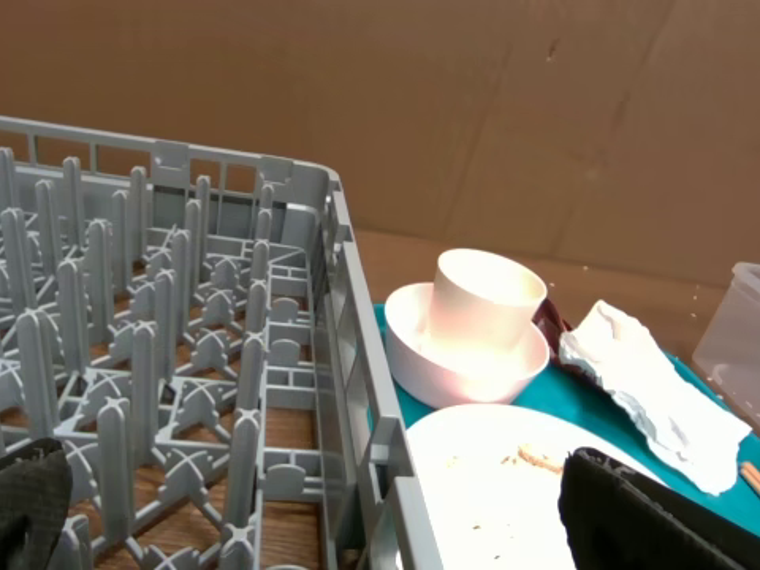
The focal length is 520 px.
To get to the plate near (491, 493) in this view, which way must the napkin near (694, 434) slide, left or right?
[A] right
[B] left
[B] left
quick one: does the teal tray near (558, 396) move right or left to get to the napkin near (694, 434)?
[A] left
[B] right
[B] right
